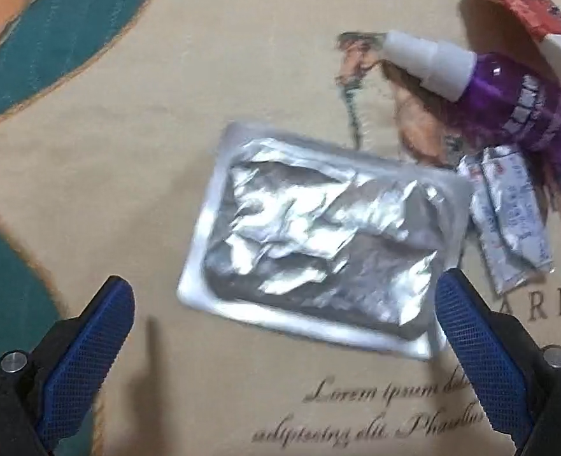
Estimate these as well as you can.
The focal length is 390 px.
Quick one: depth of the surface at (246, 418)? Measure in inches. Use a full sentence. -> From the viewpoint of this photo, the surface at (246, 418) is 5.1 in away.
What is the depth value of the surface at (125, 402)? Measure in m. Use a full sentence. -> The surface at (125, 402) lies at roughly 0.129 m from the camera.
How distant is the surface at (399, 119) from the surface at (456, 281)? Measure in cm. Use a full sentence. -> The actual distance between the surface at (456, 281) and the surface at (399, 119) is close to 7.4 cm.
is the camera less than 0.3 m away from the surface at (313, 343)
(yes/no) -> Yes.
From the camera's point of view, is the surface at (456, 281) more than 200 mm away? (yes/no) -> No.
